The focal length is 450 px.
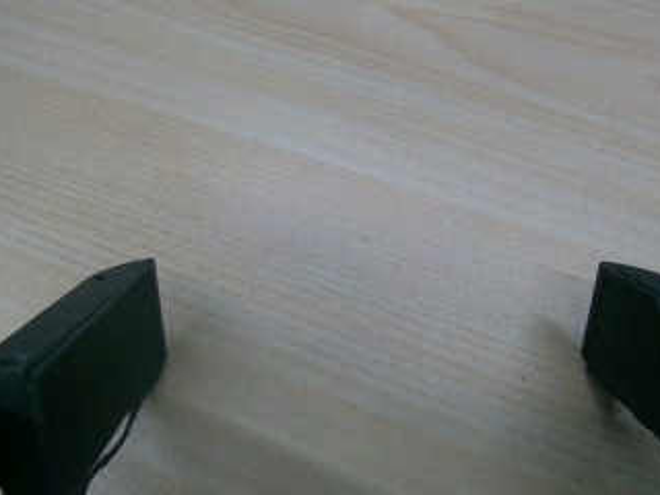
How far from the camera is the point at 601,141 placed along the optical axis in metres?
0.126

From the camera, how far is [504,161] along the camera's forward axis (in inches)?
4.82

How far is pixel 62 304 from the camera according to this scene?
6.6 cm

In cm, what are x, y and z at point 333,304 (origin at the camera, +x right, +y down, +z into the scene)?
(0.1, 1.3, 10.5)

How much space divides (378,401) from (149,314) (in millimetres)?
50

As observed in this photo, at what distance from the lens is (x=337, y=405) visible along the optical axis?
9.5cm

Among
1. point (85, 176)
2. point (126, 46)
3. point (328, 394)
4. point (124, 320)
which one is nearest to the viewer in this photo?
point (124, 320)

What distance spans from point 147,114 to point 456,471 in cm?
12.2

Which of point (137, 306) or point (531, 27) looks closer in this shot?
point (137, 306)

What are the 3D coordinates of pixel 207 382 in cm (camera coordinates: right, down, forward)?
(-2.7, 2.9, 9.7)

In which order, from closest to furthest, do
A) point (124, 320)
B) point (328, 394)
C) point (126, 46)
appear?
point (124, 320) < point (328, 394) < point (126, 46)

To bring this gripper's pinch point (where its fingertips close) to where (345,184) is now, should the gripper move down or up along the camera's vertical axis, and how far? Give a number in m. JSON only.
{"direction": "up", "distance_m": 0.023}

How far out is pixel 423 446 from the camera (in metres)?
0.091

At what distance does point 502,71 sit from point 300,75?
62 mm

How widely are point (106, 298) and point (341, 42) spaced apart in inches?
4.39

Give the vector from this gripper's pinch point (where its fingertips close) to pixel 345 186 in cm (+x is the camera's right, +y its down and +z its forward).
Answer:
(-0.5, -2.3, 0.7)

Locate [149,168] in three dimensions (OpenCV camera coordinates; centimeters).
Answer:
(-4.9, -2.2, 12.2)

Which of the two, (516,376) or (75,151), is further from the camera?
(75,151)

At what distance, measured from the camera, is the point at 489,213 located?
11.5 centimetres

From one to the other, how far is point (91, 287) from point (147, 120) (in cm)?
7.5

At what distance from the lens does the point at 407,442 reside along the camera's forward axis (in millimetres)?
92

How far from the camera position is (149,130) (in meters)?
0.128

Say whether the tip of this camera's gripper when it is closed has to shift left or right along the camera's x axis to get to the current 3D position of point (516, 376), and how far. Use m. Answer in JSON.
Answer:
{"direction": "right", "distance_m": 0.032}

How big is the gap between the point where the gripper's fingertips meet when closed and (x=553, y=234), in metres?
0.048

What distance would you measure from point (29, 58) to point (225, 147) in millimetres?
75

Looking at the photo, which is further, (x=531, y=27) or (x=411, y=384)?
(x=531, y=27)

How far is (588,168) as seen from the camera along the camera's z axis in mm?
122
